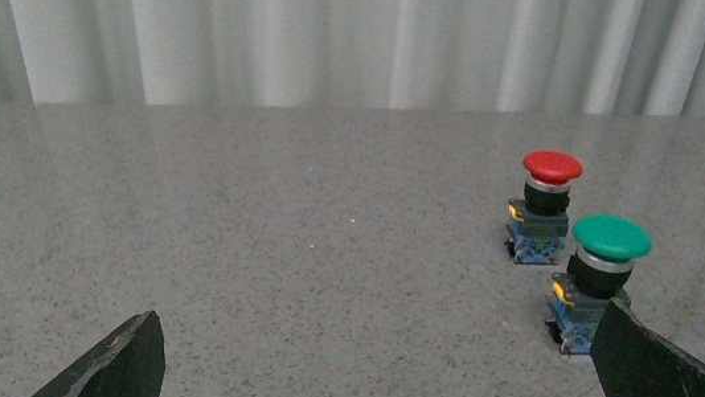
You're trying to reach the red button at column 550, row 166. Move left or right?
right
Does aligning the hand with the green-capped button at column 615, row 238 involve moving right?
Yes
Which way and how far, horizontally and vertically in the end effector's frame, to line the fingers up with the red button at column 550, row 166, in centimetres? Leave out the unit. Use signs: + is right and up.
(14.2, -8.1)
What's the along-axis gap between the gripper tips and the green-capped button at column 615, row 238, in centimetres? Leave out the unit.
15.2
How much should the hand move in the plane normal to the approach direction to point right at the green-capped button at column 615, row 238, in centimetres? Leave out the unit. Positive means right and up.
(14.4, -8.2)
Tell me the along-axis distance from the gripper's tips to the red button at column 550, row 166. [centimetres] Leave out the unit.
23.9
